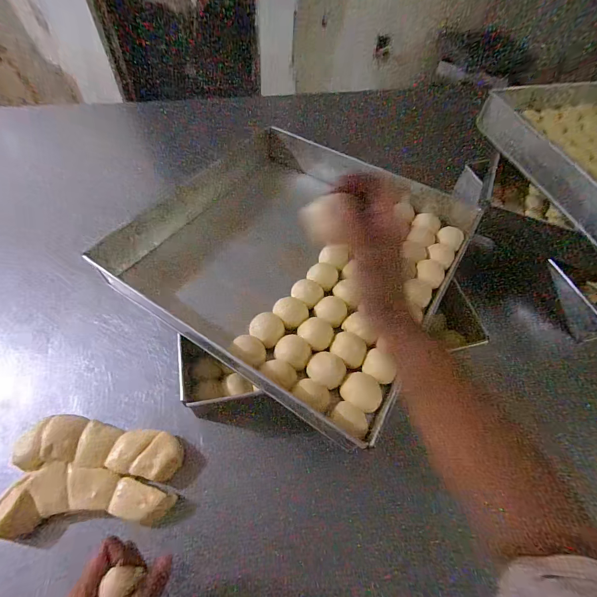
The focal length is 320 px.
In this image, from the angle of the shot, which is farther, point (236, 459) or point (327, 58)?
point (327, 58)

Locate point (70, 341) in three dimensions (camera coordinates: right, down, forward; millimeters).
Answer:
(-337, 63, 470)

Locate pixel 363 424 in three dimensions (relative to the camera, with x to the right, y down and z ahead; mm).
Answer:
(70, 136, 345)

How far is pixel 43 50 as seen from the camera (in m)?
1.674

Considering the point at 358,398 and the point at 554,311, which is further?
the point at 554,311

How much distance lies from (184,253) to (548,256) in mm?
598

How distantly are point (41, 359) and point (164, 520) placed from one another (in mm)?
293

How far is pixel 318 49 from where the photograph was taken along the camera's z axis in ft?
3.691

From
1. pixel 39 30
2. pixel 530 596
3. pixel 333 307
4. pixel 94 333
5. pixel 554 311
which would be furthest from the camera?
pixel 39 30

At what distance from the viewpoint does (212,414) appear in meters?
0.403

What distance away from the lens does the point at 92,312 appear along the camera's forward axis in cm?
49.3

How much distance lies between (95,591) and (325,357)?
0.908ft

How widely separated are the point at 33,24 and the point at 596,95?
2368 mm

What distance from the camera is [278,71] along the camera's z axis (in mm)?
1194

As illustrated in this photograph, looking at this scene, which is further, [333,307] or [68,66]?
[68,66]

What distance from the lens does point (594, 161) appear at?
1.810 feet

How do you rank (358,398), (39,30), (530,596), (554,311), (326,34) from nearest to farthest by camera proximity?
(530,596) → (358,398) → (554,311) → (326,34) → (39,30)

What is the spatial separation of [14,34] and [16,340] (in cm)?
202.4

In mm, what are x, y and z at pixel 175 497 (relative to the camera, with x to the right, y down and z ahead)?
(-136, 219, 352)

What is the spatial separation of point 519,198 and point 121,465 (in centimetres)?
74.8

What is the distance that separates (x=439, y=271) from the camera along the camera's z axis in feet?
1.542

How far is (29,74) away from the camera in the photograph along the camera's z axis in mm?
1684

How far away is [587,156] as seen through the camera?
55.6cm
